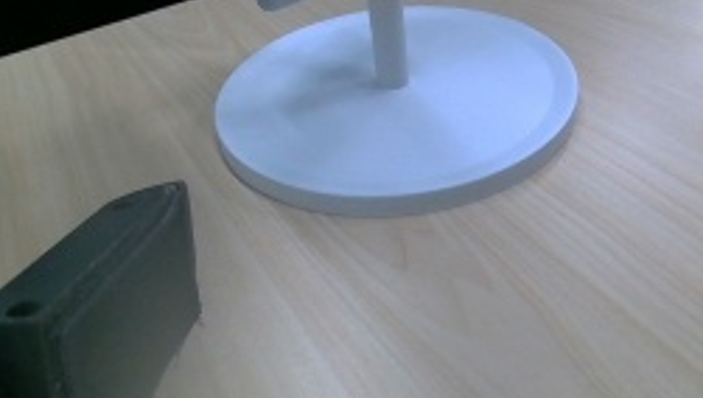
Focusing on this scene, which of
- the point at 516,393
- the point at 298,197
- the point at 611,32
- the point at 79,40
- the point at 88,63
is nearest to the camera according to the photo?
the point at 516,393

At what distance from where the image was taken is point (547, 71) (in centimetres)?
34.1

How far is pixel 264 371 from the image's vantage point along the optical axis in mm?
229

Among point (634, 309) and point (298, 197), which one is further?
point (298, 197)

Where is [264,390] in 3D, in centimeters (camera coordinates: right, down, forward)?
(-3.0, 6.8, 22.2)

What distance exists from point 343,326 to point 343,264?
0.107ft

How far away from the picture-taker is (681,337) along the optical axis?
212 mm

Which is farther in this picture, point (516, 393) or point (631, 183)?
point (631, 183)

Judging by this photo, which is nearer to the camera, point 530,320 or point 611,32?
point 530,320

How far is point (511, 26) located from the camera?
387mm

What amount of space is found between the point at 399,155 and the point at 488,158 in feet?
0.14

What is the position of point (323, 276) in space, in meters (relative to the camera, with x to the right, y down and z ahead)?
(-0.011, 0.032, 0.261)

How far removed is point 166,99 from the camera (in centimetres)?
39.7

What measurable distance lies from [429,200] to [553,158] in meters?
0.07

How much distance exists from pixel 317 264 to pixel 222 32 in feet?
0.87

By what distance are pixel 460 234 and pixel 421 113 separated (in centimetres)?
8.4

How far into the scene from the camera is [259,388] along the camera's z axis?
22.3 centimetres

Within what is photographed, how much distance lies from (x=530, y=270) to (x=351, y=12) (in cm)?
29.0

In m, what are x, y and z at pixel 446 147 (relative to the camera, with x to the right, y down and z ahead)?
(0.048, -0.026, 0.299)

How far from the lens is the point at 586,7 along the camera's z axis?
0.42m

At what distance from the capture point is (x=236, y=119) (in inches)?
13.49

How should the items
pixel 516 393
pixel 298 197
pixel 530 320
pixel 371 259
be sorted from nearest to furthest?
pixel 516 393
pixel 530 320
pixel 371 259
pixel 298 197

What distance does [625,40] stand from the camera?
1.245 ft
